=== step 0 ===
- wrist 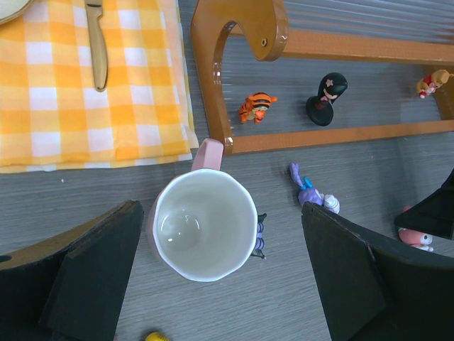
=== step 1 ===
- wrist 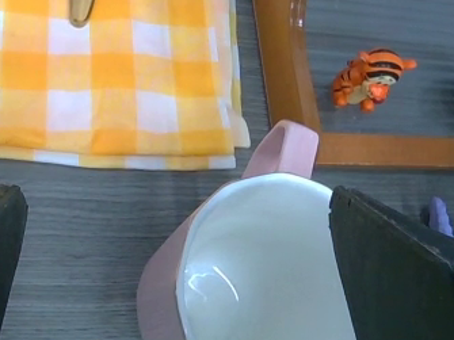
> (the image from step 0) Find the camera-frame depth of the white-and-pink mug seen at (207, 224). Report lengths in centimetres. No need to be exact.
29 cm
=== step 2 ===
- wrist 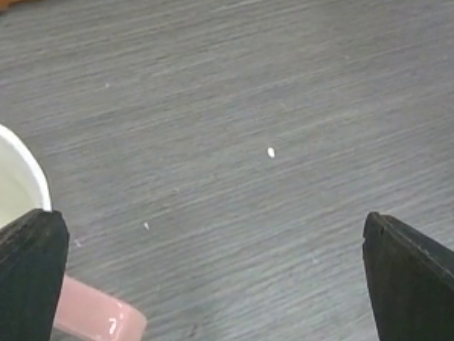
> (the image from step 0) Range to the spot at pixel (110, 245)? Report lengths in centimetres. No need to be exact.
11 cm
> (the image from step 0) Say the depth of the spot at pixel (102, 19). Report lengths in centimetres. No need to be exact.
33 cm
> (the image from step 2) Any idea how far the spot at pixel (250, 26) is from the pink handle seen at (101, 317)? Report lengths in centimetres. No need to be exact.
21 cm
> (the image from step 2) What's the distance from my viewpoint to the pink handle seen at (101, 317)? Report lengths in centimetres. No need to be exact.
19 cm
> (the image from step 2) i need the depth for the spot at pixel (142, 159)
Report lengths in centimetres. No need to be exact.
31 cm
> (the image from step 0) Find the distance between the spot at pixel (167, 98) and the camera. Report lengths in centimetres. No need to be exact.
33 cm
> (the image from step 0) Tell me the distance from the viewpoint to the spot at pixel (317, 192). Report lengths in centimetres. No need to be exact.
35 cm
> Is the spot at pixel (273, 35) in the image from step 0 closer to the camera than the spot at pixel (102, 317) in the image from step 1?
Yep
